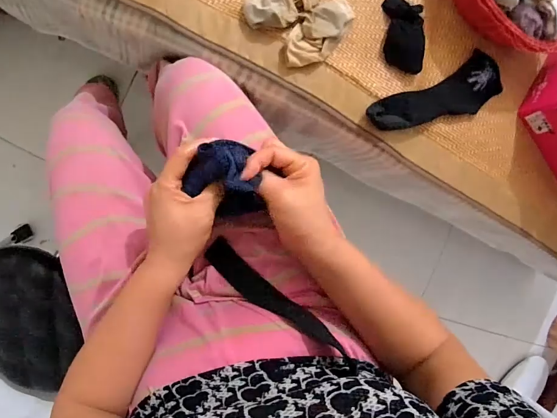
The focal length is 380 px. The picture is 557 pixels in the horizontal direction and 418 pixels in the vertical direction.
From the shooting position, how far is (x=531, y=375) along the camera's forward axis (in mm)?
1202

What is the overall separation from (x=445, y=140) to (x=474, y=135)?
0.063 metres

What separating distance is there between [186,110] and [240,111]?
0.067 m

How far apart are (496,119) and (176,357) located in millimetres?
588

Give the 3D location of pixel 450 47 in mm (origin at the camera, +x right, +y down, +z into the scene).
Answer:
(284, -251, 523)

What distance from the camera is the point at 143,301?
1.124 feet

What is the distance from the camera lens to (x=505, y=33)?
46.3 cm

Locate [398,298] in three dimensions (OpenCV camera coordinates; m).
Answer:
(0.121, 0.092, 0.360)

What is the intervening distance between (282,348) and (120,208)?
250 mm

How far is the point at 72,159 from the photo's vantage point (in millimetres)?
423

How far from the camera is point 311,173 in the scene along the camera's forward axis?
35.4 centimetres

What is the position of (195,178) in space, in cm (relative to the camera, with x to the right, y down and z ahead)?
(-7.9, -2.9, 35.5)

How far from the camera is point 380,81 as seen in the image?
0.504 m

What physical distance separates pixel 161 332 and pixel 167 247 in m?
0.099

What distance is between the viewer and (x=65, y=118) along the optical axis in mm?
431

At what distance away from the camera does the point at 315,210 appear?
0.346m

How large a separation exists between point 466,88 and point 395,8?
0.173m

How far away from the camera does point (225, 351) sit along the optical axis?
1.113ft
